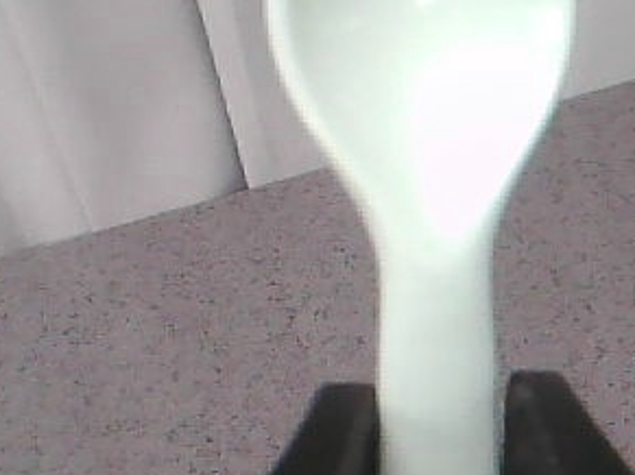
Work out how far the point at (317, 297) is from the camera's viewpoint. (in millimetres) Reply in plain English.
The range from the camera to the point at (317, 297) is 654 millimetres.
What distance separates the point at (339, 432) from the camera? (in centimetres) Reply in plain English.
The range from the camera to the point at (339, 432) is 10.2 centimetres.
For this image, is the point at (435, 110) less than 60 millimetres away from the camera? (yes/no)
No
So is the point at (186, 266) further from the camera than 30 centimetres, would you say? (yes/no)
Yes
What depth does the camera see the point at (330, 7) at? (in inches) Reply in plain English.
The z-distance from the camera to the point at (330, 7) is 5.1 inches.
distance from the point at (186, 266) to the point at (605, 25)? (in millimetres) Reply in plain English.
The distance from the point at (186, 266) to the point at (605, 25) is 321 millimetres.
